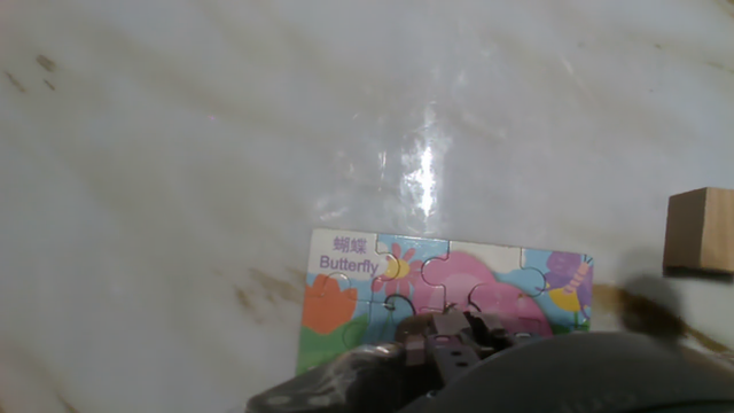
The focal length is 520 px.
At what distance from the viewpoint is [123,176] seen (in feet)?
0.77

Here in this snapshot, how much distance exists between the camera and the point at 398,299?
0.730 ft

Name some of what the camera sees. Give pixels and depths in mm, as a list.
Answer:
- small wooden block (700,230): 194 mm

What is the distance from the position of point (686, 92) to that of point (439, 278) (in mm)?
134

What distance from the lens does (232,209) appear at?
0.23 m

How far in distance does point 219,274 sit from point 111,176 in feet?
0.22

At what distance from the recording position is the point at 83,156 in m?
0.24

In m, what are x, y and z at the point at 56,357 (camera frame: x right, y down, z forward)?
(-0.140, 0.065, 0.229)

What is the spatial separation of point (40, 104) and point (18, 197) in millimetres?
44

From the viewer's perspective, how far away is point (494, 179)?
227 mm

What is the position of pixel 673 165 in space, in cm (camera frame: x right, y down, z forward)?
(12.8, -1.9, 22.3)

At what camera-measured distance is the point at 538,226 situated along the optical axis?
0.734 feet

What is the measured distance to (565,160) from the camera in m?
0.23

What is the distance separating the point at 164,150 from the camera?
9.27 inches

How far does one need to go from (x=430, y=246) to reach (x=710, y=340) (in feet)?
0.40
